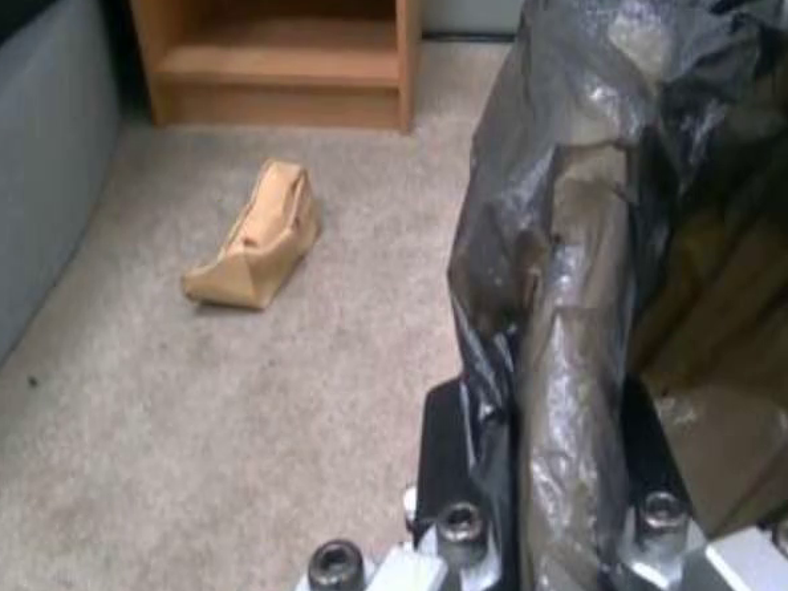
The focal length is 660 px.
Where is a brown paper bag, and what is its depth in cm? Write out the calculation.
Position in the image: (277, 229)
Edges: (216, 303), (308, 177)
Apparent size = √((308 − 216)² + (303 − 177)²) = 156 px
Actual size ≈ 17.1 cm
Distance from the camera = focal length × actual size ÷ apparent size = 660 × 17.1 ÷ 156 = 72.3 cm
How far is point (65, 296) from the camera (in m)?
0.72
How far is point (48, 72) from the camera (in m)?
0.73
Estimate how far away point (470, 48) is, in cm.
122.6
